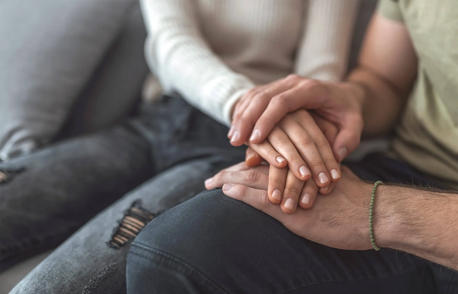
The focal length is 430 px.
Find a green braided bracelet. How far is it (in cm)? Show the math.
Location: (372, 214)
Edges: (373, 248), (377, 180)
Size in the image = √((377 - 373)² + (248 - 180)²) = 68 px
Real size ≈ 6.8 cm
Distance from the camera = focal length · real size / size in the image = 430 · 6.8 / 68 = 43.0 cm
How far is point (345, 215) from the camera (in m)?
0.442
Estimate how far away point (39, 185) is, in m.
0.580
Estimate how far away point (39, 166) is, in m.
0.608
